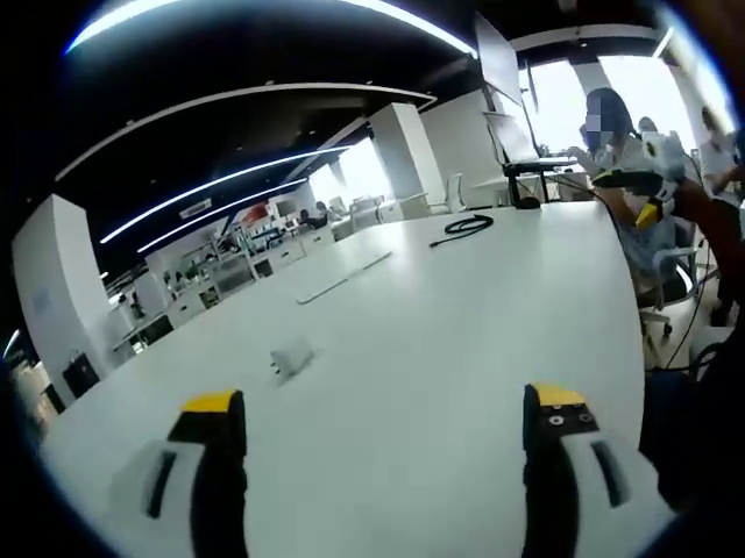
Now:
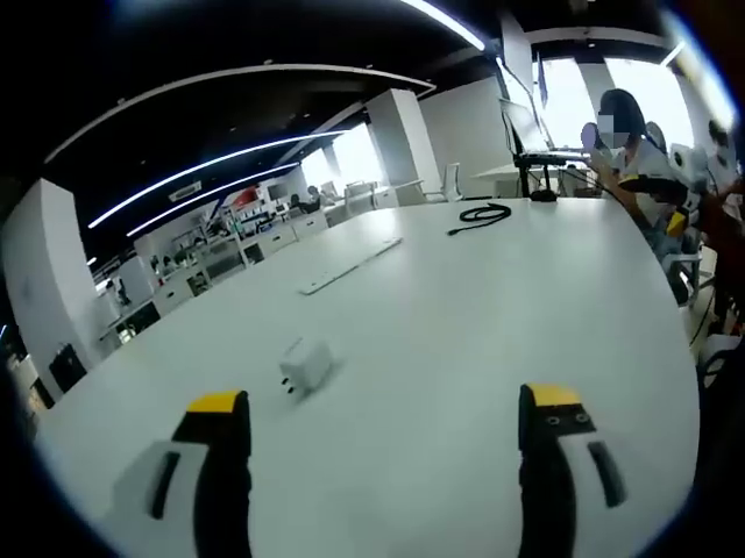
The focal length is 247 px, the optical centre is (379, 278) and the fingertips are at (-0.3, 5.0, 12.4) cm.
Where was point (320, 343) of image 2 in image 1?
[303, 336]
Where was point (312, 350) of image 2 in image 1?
[294, 341]
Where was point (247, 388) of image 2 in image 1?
[241, 388]
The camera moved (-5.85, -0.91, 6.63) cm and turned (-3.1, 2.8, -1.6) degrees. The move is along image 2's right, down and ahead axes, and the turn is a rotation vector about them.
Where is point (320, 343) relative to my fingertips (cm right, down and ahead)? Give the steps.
Match in image 1: (303, 336)
Lens distortion: too large to triangulate
Depth by eye ≈ 23.8 cm
Right of the camera ≈ -5.9 cm
Down from the camera ≈ 6.6 cm
From the fingertips = (right, down, depth) − fingertips = (-5.9, 6.6, 23.8) − (-0.3, 5.0, 12.4) = (-5.6, 1.6, 11.4) cm
Between the fingers? no
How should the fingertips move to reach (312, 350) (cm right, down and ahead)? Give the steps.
Match in image 1: (294, 341)
Lens distortion: too large to triangulate
Depth by eye ≈ 22.6 cm
Right of the camera ≈ -6.5 cm
Down from the camera ≈ 7.0 cm
From the fingertips = (right, down, depth) − fingertips = (-6.5, 7.0, 22.6) − (-0.3, 5.0, 12.4) = (-6.2, 2.0, 10.2) cm
Between the fingers? no
